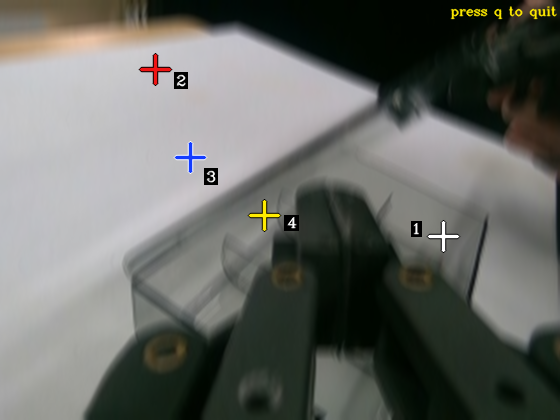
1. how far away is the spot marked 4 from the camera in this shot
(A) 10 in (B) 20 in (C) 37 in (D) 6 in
A
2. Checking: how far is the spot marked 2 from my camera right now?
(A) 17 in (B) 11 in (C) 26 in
A
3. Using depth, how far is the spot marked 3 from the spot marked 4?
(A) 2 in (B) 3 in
B
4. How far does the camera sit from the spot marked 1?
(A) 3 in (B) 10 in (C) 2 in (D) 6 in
B
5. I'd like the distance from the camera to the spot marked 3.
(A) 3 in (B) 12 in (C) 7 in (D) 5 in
B
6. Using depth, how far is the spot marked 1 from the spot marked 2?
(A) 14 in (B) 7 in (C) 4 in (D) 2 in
A
